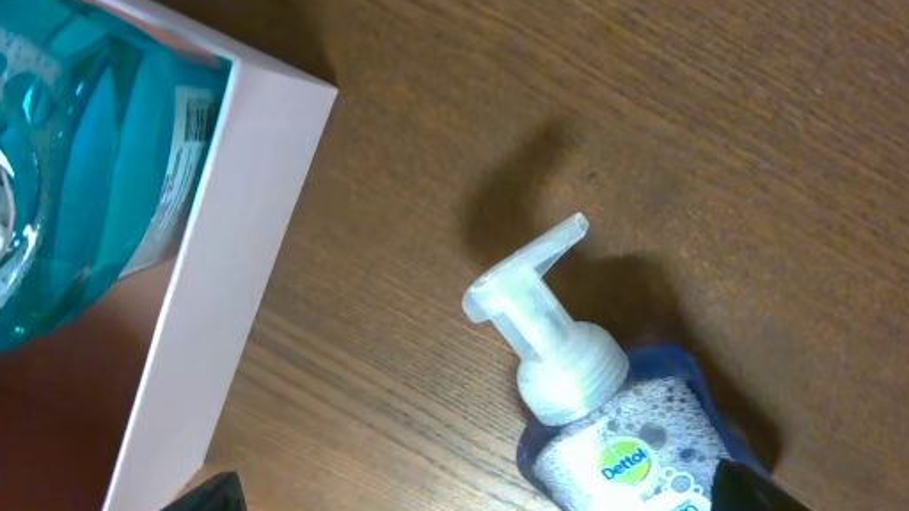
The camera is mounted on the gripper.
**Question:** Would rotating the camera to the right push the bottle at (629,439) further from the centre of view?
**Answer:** No.

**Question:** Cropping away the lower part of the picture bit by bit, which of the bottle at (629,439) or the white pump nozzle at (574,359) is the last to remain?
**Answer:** The white pump nozzle.

